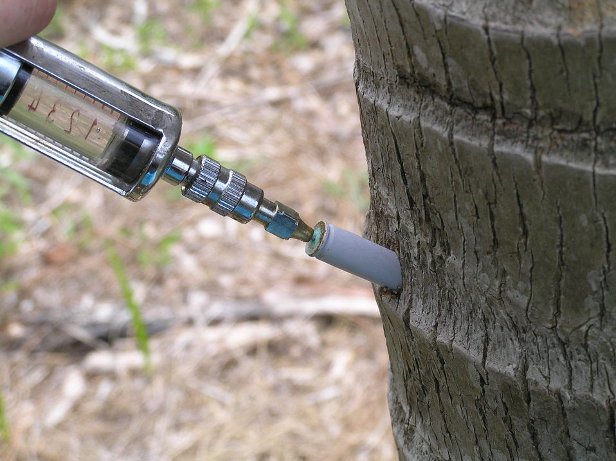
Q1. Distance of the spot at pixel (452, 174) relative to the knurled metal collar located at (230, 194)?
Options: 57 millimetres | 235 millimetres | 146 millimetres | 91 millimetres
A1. 91 millimetres

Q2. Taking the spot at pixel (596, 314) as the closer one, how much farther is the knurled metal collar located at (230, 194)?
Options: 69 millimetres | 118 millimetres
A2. 69 millimetres

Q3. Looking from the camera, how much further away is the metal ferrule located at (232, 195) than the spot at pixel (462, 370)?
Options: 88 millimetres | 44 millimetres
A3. 44 millimetres

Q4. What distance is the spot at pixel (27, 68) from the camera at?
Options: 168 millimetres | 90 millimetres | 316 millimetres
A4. 316 millimetres

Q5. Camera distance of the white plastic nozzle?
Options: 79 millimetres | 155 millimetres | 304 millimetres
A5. 304 millimetres

